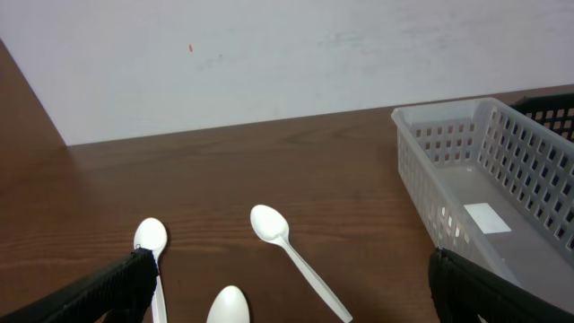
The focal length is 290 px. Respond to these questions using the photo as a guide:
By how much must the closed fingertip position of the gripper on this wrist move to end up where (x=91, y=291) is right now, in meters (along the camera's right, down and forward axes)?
(-0.045, -0.004, -0.029)

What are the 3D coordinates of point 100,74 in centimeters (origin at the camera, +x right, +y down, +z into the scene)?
(-36.4, -16.8, 55.8)

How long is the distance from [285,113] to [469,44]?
0.355 m

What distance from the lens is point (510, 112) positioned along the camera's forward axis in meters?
0.308

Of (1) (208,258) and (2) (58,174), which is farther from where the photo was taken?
(2) (58,174)

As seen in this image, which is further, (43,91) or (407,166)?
(43,91)

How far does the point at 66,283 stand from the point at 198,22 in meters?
0.427

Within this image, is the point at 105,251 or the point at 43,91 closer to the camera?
the point at 105,251

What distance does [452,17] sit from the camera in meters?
0.491

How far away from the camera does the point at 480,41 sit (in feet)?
1.677

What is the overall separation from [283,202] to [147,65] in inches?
15.26

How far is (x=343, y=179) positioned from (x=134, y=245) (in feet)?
0.910

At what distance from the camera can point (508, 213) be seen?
31.3 cm

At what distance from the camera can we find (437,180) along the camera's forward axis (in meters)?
0.235

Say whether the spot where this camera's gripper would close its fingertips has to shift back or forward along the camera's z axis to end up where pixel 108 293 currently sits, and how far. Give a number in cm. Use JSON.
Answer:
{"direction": "back", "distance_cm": 2.3}

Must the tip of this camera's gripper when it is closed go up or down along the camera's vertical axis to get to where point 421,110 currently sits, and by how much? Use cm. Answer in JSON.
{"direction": "up", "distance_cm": 9.7}

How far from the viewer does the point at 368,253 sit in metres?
0.293

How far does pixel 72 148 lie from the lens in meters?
0.629

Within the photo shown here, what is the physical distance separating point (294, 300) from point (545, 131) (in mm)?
276

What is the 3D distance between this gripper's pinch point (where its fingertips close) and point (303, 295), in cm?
19.0

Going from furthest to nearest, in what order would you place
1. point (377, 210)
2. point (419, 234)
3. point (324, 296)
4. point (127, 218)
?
point (127, 218) → point (377, 210) → point (419, 234) → point (324, 296)

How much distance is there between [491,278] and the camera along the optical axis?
0.070 m

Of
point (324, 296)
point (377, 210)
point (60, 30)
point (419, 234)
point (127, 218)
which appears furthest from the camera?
point (60, 30)

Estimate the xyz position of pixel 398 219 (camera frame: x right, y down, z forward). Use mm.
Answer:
(124, 65, 327)

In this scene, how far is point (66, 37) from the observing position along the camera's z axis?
52.3cm

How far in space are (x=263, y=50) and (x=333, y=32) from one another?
0.418 feet

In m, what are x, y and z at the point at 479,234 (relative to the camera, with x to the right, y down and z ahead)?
(0.122, 0.047, 0.185)
